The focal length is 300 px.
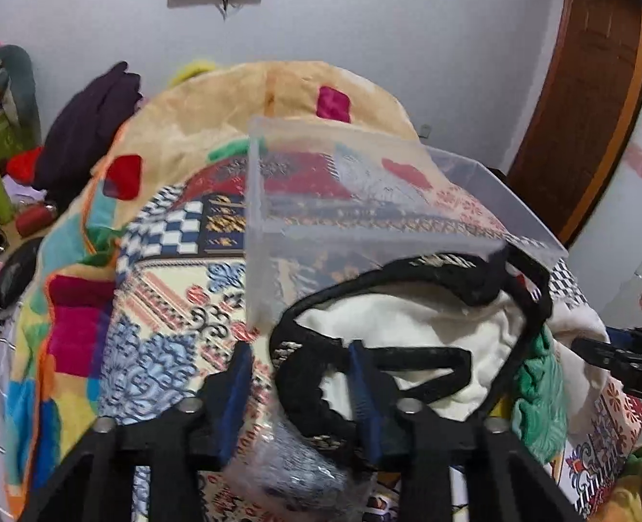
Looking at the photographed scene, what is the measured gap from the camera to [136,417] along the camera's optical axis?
114 mm

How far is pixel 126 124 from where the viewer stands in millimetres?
508

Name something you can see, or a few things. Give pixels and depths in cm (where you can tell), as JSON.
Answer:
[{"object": "beige blanket", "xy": [213, 106], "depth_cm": 53.6}, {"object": "brown door", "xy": [590, 97]}, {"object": "clear plastic bag", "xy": [295, 480]}, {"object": "clear plastic box", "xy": [348, 214]}, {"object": "white cloth", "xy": [421, 325], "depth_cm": 13.3}, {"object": "black lace-trimmed garment", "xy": [377, 363]}]

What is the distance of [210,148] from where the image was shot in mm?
487

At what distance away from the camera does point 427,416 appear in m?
0.069

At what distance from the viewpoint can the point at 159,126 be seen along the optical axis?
0.508m

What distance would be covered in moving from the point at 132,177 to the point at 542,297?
0.570 m

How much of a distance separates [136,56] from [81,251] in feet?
3.929

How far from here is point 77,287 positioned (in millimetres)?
281

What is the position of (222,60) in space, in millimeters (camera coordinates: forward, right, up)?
(1098, -439, 940)

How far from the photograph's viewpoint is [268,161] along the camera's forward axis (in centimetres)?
26.2

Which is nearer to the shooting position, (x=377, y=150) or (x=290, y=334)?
(x=290, y=334)

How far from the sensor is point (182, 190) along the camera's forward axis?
364 mm

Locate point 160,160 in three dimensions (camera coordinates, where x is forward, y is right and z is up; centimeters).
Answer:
(45.9, -28.6, 18.5)

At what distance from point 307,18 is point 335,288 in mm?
1458

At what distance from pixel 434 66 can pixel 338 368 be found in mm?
1788

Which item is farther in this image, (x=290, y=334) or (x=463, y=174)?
(x=463, y=174)
